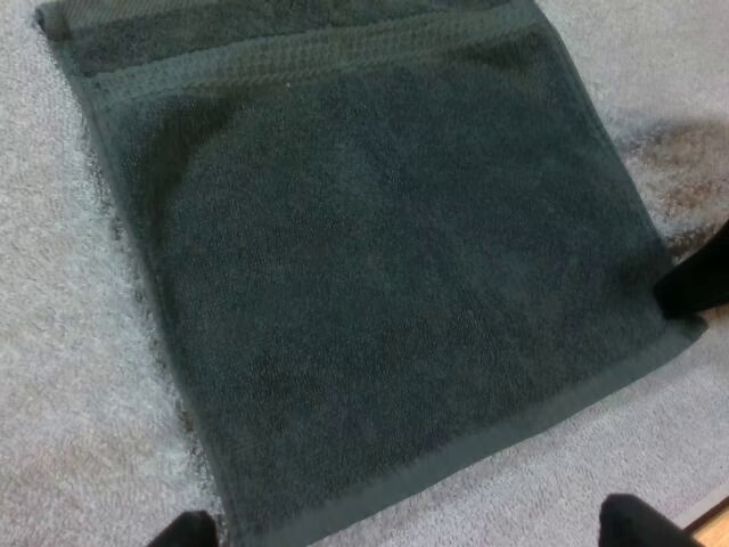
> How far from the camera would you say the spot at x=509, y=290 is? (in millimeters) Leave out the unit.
332
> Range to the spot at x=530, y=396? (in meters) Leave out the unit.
0.317
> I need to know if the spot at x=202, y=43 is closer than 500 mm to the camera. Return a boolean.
true
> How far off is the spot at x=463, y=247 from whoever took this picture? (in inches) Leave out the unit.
13.0
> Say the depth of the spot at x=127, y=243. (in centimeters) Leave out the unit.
27.8
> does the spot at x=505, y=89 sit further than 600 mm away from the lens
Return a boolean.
false
